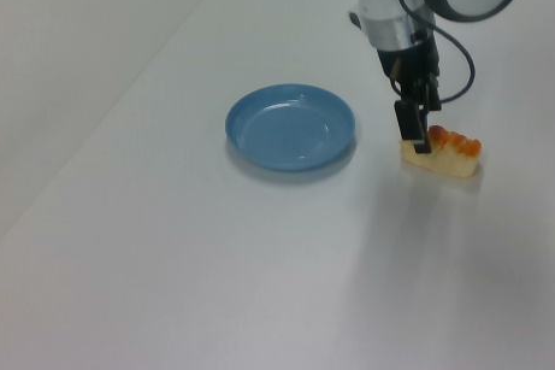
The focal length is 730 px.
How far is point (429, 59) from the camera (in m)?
0.94
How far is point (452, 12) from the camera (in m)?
0.79
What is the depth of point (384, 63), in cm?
95.5
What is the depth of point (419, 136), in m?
0.95
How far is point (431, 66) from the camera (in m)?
0.94
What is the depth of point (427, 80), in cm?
99.6
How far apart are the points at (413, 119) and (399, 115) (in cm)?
1.9
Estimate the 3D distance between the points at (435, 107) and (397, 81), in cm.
13.8
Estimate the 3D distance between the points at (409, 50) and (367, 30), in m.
0.06
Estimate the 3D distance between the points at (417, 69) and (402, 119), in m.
0.07
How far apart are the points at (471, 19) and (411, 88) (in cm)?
17.3
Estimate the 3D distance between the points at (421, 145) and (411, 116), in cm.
6.3
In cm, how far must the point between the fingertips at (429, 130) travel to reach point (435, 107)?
4.4
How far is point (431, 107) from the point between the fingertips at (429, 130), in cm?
4.4
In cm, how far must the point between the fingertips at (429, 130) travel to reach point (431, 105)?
4.5
